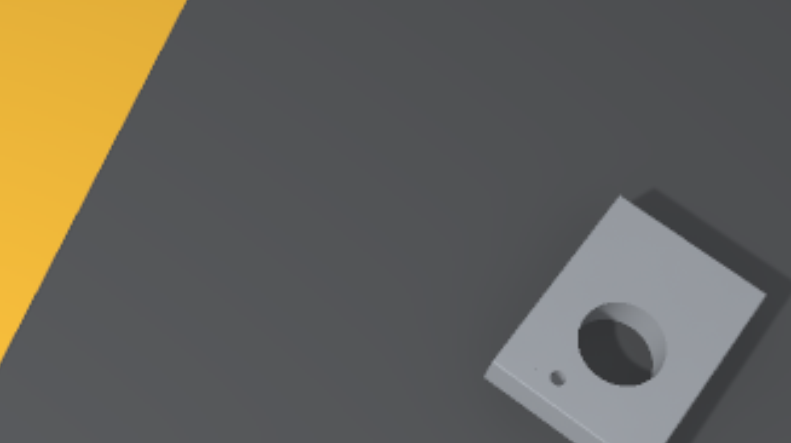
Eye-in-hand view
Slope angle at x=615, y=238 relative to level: 0 deg
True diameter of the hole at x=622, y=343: 3 cm
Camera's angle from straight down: 27 deg
